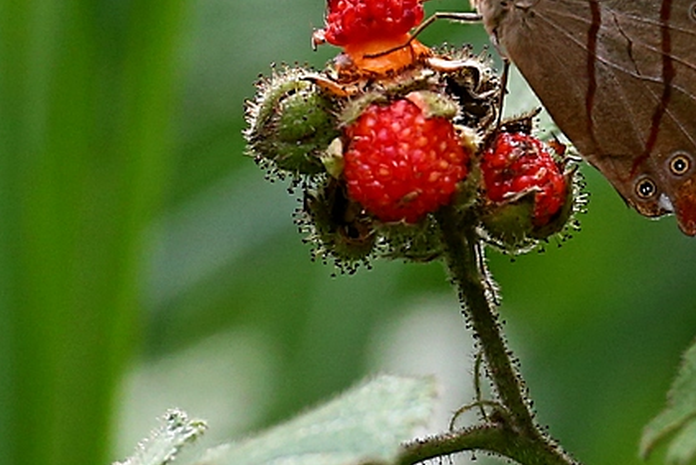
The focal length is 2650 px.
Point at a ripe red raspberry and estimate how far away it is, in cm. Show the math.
Position in the image: (401, 160)
Edge pixels: (342, 160), (468, 160)
Size in the image = 468 - 342 = 126 px
Actual size ≈ 1.1 cm
Distance = focal length · actual size / size in the image = 2650 · 1.1 / 126 = 23.1 cm
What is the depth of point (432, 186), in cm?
22.2
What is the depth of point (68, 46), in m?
0.351
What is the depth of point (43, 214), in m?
0.340
